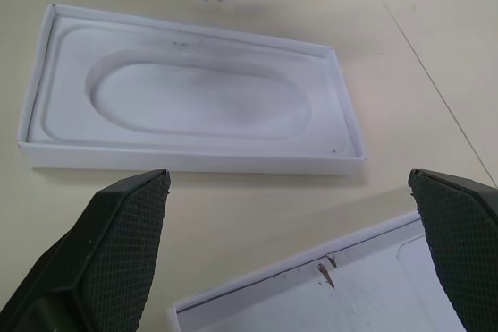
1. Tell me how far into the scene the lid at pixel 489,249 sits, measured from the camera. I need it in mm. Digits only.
68
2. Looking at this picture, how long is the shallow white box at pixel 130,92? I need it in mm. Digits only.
189
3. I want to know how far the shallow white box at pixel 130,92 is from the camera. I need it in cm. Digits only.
20.1
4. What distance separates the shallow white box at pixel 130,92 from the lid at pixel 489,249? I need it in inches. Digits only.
7.3
